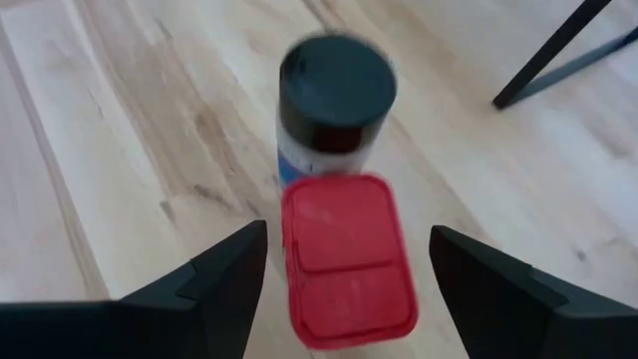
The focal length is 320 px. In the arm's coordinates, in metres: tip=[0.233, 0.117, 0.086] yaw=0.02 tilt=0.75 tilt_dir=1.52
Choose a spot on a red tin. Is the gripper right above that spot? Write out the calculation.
Red tin: pixel (349, 253)
Where the gripper would land: (347, 241)
Offset right in the image ≈ 0.001 m
Offset up in the image ≈ -0.004 m
Image right, in the arm's axes = (cos(yaw), sin(yaw)) = (cos(0.02), sin(0.02)) = (1.000, 0.020)
Image up, in the arm's axes = (-sin(yaw), cos(yaw)) = (-0.020, 1.000)
Move = offset right × image right + offset up × image up = 0.001 × (1.000, 0.020) + (-0.004) × (-0.020, 1.000) = (0.001, -0.004) m
New position = tip + move = (0.233, 0.117) + (0.001, -0.004) = (0.234, 0.113) m
Length of the move = √(0.001² + (-0.004)²) = 0.004 m
Lined up (within 0.02 m)? 0.004 < 0.02, so yes
